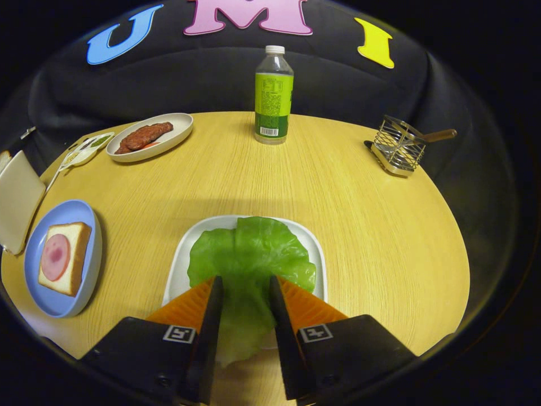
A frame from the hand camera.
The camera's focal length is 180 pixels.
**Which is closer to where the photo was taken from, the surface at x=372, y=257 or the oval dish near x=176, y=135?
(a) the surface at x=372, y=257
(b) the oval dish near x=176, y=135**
a

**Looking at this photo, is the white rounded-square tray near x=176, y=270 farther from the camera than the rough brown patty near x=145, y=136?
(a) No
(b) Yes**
a

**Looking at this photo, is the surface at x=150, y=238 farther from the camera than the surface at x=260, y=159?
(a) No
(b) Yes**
a

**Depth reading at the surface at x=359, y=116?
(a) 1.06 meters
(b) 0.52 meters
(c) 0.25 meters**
b

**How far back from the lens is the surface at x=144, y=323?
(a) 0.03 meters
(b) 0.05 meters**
b

